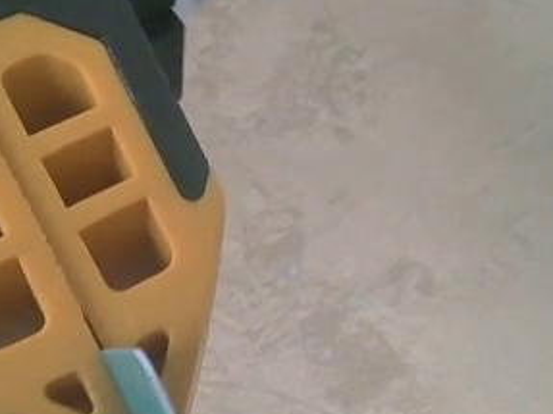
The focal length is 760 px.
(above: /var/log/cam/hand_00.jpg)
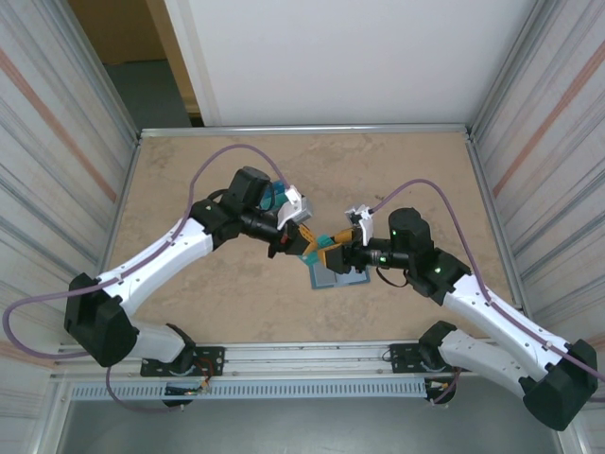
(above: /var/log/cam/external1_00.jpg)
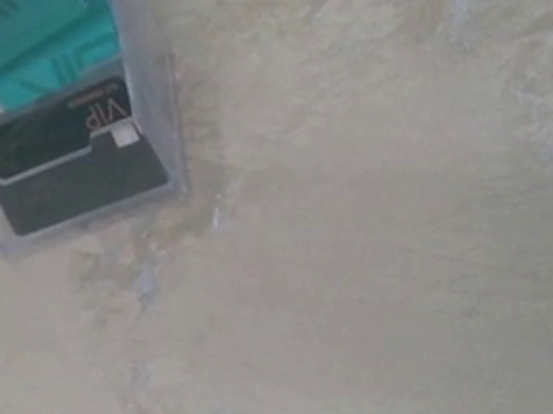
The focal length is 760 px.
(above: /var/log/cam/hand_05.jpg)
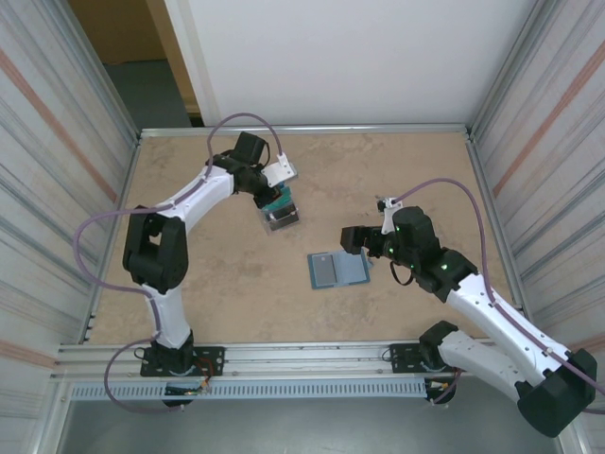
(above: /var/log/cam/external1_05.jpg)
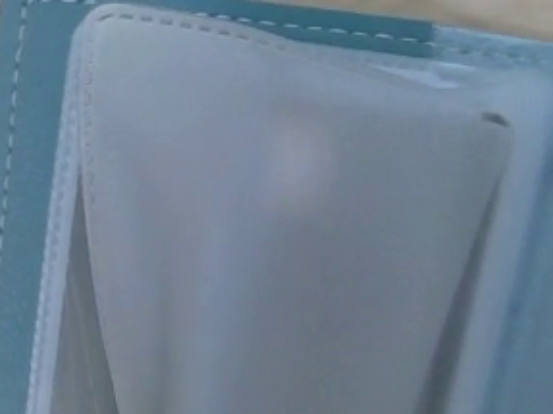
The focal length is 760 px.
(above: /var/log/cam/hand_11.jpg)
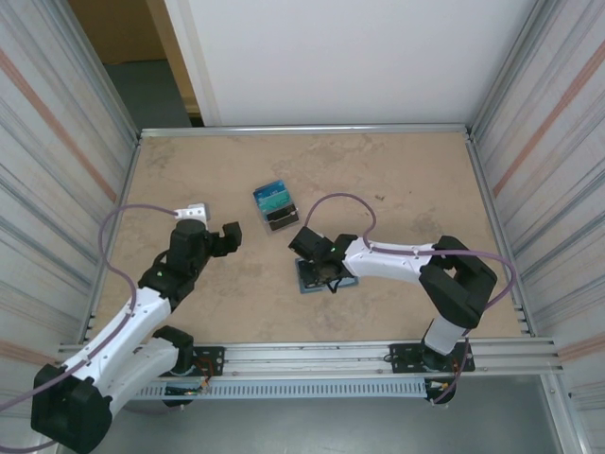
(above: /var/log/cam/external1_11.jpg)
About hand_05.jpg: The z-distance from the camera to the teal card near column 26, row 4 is 337 millimetres.
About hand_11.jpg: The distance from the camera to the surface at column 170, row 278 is 108 millimetres.
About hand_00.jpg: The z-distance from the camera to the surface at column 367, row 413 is 366 millimetres.
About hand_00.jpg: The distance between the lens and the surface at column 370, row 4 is 584 millimetres.
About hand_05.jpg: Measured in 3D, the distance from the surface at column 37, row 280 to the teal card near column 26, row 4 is 130 millimetres.
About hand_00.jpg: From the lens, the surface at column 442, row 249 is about 410 millimetres away.
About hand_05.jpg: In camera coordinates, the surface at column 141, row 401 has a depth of 314 millimetres.
